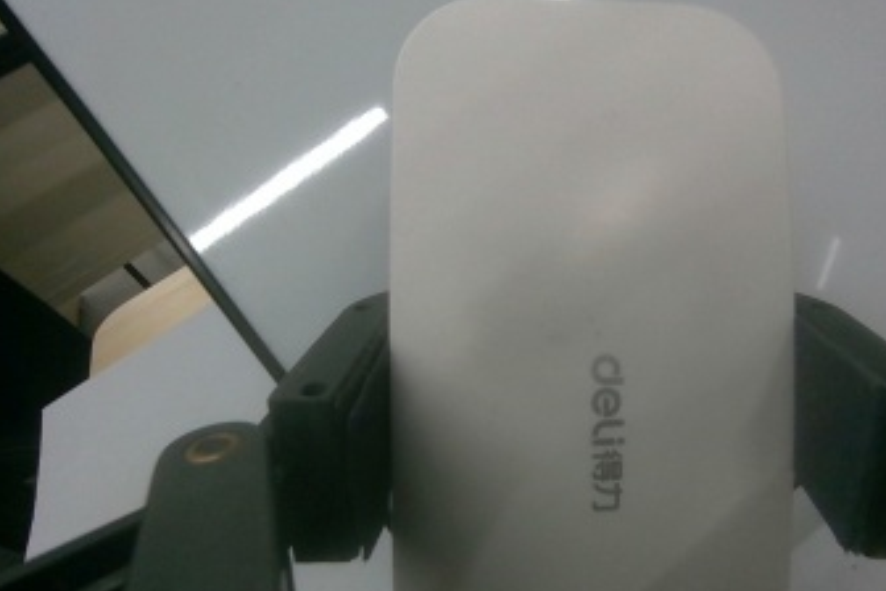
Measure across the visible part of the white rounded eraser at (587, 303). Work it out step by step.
Real size: about 5.8 cm
Edge pixels: (391, 303), (792, 303)
Size in pixels = 792 - 391 = 401 px
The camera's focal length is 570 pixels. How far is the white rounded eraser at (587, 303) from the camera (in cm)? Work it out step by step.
Depth = focal length * real size / size in pixels = 570 * 5.8 / 401 = 8.2 cm
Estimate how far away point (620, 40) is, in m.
0.08
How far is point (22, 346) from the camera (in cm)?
101.3
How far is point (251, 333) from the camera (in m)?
0.12
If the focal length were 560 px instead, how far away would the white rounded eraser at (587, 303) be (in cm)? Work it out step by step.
Depth = focal length * real size / size in pixels = 560 * 5.8 / 401 = 8.1 cm
